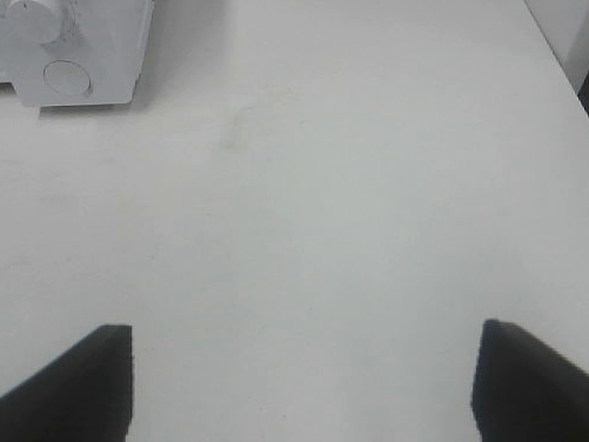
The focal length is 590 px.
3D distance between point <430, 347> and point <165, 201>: 228 mm
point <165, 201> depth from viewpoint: 463 mm
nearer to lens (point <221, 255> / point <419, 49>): point <221, 255>
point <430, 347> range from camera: 382 mm
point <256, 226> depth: 446 mm
